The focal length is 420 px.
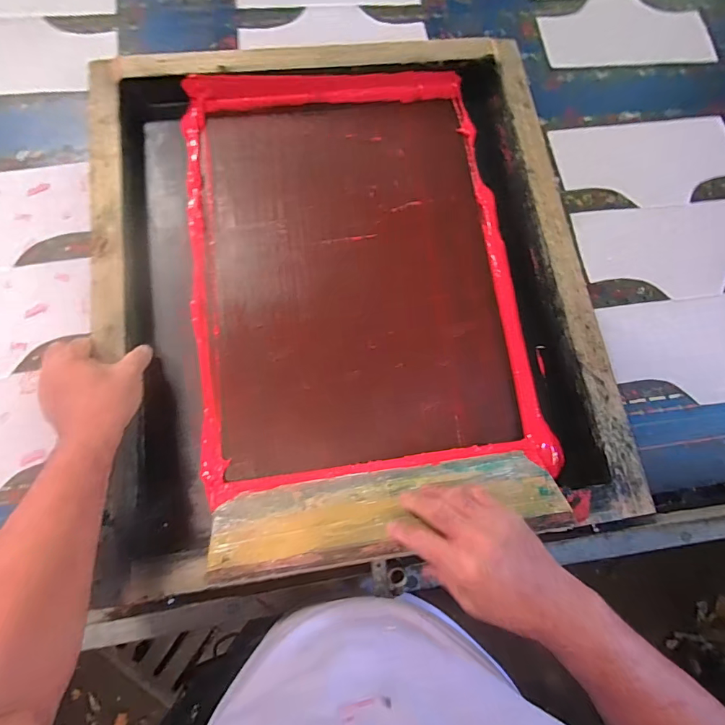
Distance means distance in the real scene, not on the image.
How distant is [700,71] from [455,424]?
2.700 ft

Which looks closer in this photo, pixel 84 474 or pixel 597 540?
pixel 84 474

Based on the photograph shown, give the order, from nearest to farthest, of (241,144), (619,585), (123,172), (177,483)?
(177,483)
(123,172)
(241,144)
(619,585)

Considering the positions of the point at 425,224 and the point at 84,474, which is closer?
the point at 84,474

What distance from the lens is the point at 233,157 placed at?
0.62 metres

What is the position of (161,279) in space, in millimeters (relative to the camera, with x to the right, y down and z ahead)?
(-274, -113, 569)

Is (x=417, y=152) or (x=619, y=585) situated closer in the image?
(x=417, y=152)

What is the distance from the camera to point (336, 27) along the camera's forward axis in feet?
2.29

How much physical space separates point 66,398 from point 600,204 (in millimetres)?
766

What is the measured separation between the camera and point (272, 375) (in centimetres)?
54.4

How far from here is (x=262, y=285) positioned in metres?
0.58

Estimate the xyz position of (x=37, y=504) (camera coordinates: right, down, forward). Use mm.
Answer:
(-281, 123, 360)

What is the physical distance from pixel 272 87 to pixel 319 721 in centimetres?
75.9

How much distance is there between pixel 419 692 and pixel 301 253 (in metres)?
0.51

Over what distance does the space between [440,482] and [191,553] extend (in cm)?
28.9

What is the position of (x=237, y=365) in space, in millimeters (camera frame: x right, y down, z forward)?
(-163, 4, 543)

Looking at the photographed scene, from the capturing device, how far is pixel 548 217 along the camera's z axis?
1.916 feet

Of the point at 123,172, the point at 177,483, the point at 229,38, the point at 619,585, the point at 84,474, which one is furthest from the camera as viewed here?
the point at 619,585

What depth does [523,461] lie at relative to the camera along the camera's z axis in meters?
0.51

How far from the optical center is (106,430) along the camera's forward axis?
0.42 meters

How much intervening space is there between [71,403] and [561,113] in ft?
2.68

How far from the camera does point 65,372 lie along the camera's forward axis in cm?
43.2

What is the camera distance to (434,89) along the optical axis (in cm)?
66.6
